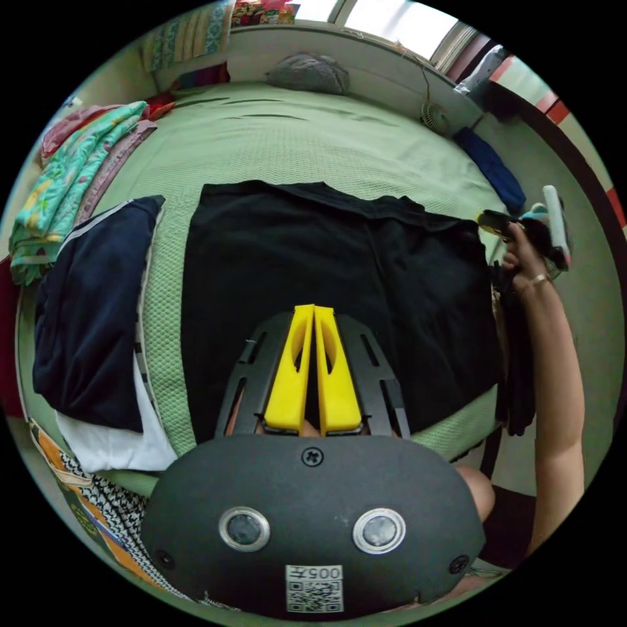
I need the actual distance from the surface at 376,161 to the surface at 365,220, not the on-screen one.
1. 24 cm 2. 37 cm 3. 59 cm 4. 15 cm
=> 1
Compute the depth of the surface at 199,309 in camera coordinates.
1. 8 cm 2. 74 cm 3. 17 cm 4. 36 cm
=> 3
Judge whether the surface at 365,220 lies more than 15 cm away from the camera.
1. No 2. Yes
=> 2
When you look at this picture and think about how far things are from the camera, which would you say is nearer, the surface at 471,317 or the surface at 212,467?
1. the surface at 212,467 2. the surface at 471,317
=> 1
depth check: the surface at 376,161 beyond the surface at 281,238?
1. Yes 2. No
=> 1
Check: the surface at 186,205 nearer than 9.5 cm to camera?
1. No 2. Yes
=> 1
